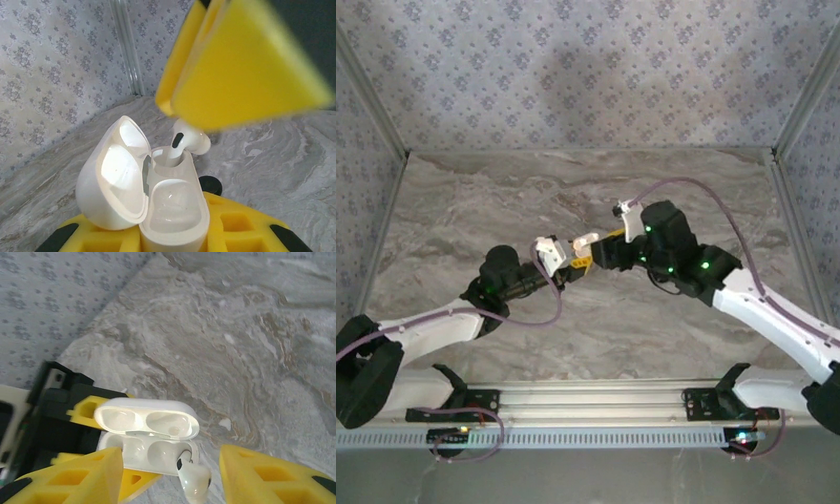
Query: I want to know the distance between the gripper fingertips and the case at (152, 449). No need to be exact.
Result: Approx. 2 cm.
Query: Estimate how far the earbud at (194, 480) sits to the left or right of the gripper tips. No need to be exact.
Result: 1 cm to the right.
